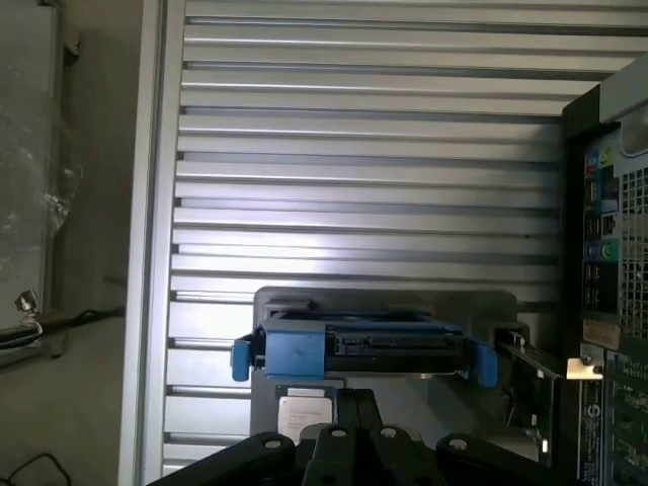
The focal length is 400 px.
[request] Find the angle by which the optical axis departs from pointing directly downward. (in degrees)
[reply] 4
